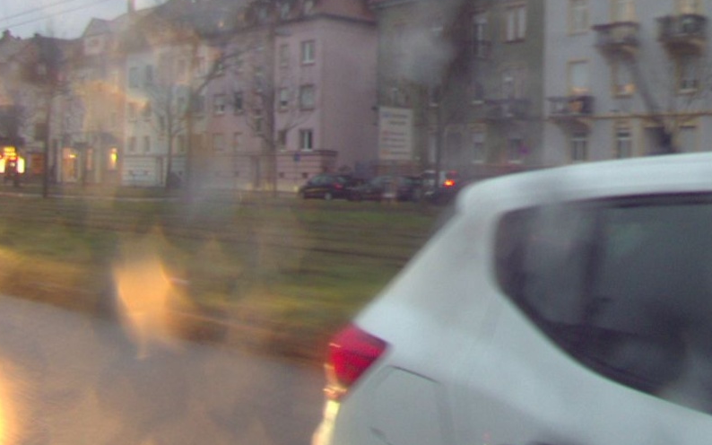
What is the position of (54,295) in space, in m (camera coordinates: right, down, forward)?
(-3.20, 0.74, 10.71)

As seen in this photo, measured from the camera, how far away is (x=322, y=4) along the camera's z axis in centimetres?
6319

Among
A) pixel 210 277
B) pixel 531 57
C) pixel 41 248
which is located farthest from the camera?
pixel 531 57

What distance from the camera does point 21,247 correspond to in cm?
1550

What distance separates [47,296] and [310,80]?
54591 mm

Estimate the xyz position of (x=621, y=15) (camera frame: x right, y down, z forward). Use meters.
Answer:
(13.47, -10.20, 43.33)

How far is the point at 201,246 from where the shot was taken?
16.1 m

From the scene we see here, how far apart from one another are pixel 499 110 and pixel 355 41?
18243 millimetres

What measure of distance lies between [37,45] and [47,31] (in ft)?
4.42

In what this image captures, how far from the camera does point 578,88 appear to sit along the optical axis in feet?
150

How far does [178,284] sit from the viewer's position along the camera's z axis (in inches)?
391

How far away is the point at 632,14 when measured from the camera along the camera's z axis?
4255cm

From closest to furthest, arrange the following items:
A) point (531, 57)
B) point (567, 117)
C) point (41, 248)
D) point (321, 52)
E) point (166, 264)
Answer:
1. point (166, 264)
2. point (41, 248)
3. point (567, 117)
4. point (531, 57)
5. point (321, 52)

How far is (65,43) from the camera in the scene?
45.3m

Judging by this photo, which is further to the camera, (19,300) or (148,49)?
(148,49)

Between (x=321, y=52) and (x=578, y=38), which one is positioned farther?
(x=321, y=52)

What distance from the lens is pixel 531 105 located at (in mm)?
47939

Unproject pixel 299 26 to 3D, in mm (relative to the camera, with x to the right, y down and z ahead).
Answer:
(-3813, -13732, 65248)

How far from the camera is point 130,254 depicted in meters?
14.4

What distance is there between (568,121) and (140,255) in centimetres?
3522

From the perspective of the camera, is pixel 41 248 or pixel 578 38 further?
pixel 578 38

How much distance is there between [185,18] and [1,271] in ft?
73.3

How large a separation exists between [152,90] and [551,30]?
4570 cm
